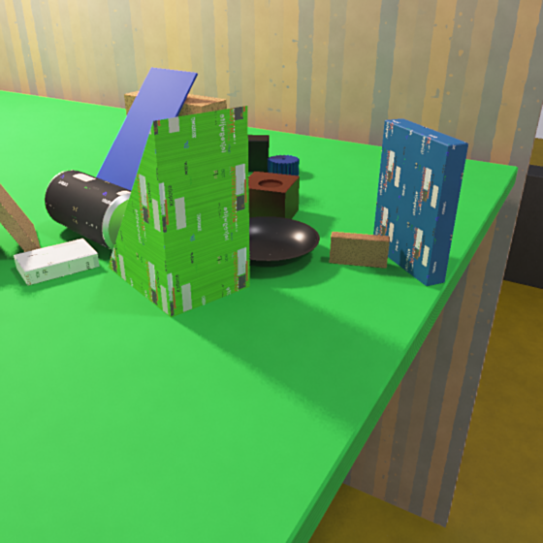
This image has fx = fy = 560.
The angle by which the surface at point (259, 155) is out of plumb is 0 deg.
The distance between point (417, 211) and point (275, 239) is 6.4in.
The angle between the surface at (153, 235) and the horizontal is 90 deg.
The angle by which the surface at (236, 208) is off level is 90 deg.
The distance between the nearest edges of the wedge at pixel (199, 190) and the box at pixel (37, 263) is 0.3in.
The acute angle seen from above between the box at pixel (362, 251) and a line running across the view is 11 deg.
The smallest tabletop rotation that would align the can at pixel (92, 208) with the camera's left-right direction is 42 deg.
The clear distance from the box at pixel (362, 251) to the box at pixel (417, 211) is 0.3in.
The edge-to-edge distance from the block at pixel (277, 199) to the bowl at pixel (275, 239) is 0.7in.
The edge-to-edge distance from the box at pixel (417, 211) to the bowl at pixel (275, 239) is 2.5in.
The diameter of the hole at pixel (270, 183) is 1.2in.
